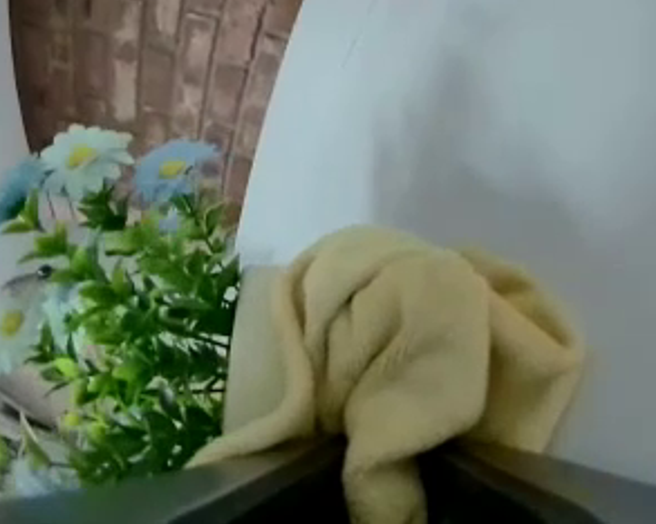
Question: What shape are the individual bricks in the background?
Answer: Rectangular

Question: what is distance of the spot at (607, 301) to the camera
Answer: 3.1 inches.

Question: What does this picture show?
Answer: A crumpled yellow cloth sits at the dark gripper jaws, next to a leafy green plant with pale blue and white flowers.

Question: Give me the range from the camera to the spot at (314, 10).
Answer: 14.8 inches.

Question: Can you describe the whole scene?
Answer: A soft, bunched-up yellow cloth is in the lower middle, with part of it hanging between two dark jaws at the bottom edge. A green plant with daisy-like flowers stands on the left. A plain, pale surface with a soft shadow fills most of the right side.

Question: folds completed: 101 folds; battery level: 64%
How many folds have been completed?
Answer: 101 folds

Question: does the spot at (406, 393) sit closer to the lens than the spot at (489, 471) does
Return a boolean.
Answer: False

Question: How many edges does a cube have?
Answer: 12 edges

